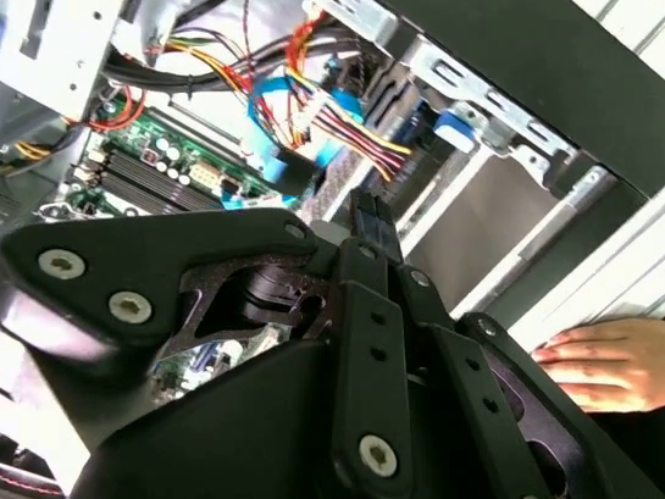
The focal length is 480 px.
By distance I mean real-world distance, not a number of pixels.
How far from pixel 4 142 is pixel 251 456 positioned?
0.219 meters

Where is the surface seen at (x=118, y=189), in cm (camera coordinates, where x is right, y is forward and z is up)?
(-16.1, 36.2, 4.5)

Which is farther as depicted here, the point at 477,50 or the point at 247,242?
the point at 477,50

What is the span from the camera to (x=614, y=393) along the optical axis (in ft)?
1.405

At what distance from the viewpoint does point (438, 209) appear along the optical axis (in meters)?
0.227

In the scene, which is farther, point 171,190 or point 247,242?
point 171,190

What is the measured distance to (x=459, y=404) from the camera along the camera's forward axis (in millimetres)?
84

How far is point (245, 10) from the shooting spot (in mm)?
312

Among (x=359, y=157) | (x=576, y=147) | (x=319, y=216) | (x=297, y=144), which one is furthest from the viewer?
(x=297, y=144)

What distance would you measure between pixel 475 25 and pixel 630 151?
0.272 feet

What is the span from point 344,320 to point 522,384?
4.8 cm

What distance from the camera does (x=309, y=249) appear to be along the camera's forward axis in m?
0.119

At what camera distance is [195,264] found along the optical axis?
0.289 feet

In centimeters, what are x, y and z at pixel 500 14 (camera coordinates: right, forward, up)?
(5.8, 16.6, 8.1)

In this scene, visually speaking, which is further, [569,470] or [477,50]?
[477,50]

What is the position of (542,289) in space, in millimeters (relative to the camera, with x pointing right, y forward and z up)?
(99, 226, -19)

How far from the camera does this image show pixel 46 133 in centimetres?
35.0

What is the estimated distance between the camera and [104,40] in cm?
17.9

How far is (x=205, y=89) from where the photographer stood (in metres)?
0.291

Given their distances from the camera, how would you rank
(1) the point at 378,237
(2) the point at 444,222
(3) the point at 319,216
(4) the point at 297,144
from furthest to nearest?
(2) the point at 444,222
(4) the point at 297,144
(3) the point at 319,216
(1) the point at 378,237

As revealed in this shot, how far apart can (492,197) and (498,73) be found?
139mm

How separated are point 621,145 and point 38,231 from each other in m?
0.202

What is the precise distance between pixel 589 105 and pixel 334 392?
0.165 meters
